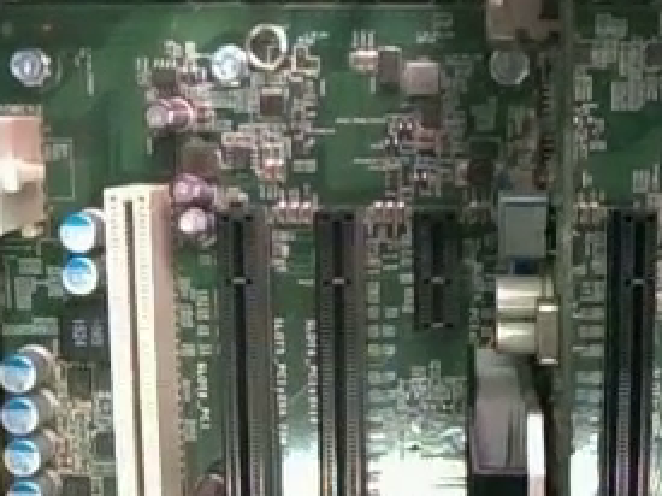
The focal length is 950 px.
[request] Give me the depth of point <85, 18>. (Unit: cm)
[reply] 20.6 centimetres
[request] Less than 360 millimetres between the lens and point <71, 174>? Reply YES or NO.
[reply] YES
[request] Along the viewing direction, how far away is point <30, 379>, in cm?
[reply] 21.0 centimetres
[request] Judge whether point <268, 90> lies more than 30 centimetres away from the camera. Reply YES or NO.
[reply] NO
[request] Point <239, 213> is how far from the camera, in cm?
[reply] 20.2 centimetres
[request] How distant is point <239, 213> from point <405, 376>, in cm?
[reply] 4.9 centimetres
